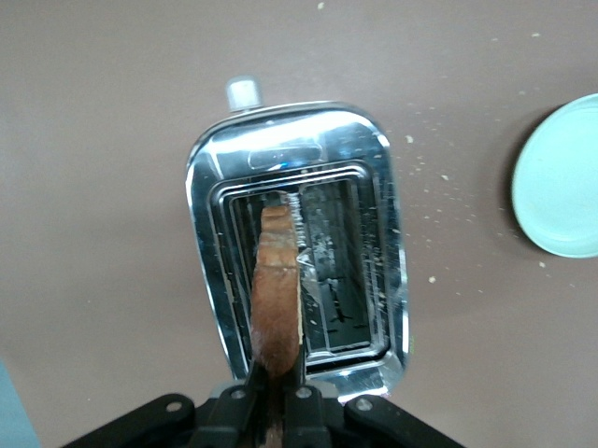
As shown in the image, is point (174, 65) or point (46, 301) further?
point (46, 301)

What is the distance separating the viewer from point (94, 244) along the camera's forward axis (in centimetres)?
43.8

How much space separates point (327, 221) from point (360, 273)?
0.156ft

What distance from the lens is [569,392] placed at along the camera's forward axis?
0.538m

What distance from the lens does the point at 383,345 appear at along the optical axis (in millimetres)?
293

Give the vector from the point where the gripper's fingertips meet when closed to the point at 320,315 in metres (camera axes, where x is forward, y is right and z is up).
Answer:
(0.122, 0.025, -0.007)

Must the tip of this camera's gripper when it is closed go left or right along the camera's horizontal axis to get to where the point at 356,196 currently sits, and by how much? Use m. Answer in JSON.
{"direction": "right", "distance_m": 0.050}

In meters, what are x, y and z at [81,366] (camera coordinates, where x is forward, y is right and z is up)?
(0.477, -0.293, -0.184)

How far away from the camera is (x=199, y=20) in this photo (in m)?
0.386

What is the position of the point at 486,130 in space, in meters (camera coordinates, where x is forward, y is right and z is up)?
(0.434, 0.222, 0.118)

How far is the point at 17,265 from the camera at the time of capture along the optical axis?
1.439ft

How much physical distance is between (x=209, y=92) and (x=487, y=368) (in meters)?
0.526

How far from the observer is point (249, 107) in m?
0.282

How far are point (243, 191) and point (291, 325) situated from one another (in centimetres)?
13.9

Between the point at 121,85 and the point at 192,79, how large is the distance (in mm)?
77

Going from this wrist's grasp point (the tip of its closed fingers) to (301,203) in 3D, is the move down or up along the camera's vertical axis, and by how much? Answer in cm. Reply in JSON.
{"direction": "up", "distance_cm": 8.0}

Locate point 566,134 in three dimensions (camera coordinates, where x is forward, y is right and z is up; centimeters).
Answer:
(43.4, 32.0, 11.3)

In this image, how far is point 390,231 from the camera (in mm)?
267

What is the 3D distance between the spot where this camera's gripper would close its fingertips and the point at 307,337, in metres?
0.128

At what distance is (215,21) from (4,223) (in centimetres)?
34.1

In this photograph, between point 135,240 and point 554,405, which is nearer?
point 135,240

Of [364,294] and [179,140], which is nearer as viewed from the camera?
[364,294]

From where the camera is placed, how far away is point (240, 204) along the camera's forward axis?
256 millimetres

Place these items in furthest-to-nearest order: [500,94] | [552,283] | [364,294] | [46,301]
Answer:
1. [552,283]
2. [46,301]
3. [500,94]
4. [364,294]

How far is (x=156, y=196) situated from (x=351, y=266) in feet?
0.879

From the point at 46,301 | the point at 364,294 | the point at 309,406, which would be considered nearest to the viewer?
the point at 309,406

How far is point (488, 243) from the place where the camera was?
1.543ft
